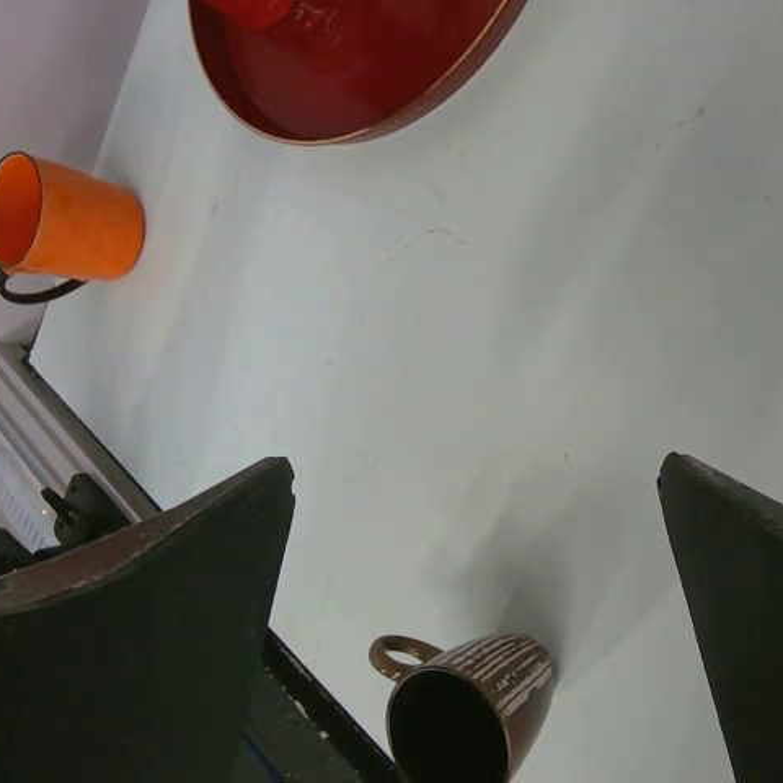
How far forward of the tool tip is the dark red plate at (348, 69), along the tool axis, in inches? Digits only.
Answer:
14.1
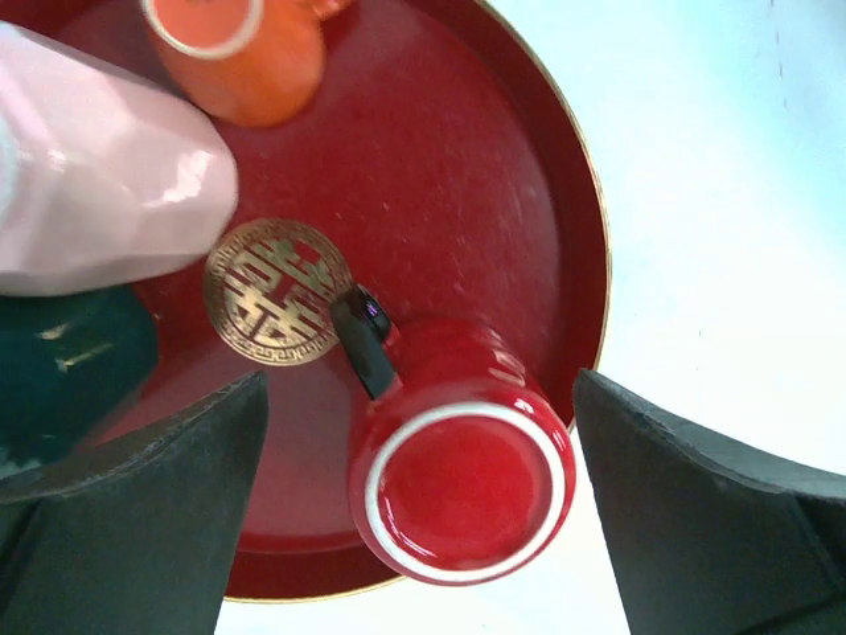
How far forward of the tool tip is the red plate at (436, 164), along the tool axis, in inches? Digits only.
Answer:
4.9
